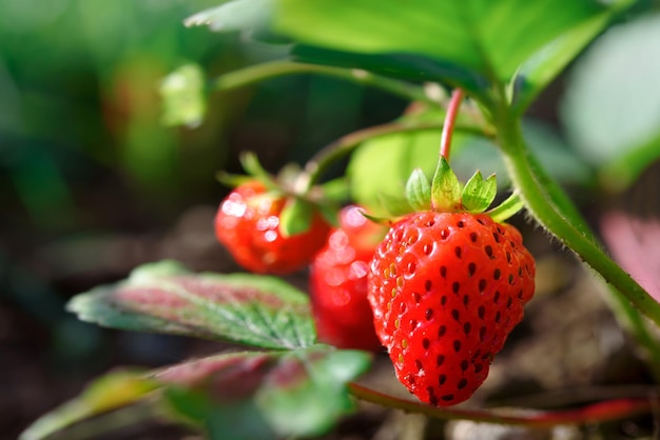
[request] Depth of the red-tinged leaf near (202, 305) from the viewer in metres? Number only.
[reply] 0.271
[request] Report the longest visible dimension of the strawberry near (448, 288). Use metres. Number only.
[reply] 0.041
[request] Tell me the width of the strawberry near (448, 288) in the real world. Use metres. Number only.
[reply] 0.028
